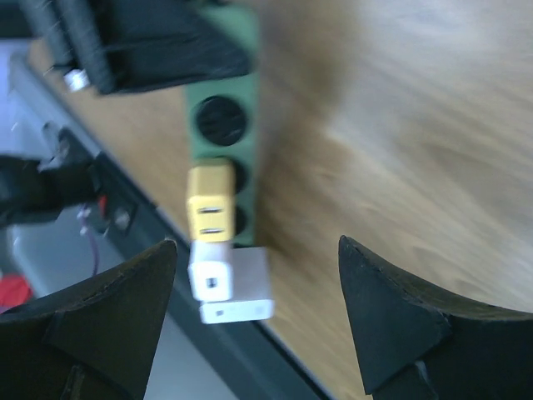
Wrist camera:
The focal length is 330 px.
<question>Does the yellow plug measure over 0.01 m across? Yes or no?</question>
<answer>yes</answer>
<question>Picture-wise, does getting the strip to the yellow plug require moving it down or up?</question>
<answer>down</answer>
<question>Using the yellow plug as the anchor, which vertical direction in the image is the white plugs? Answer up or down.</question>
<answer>down</answer>
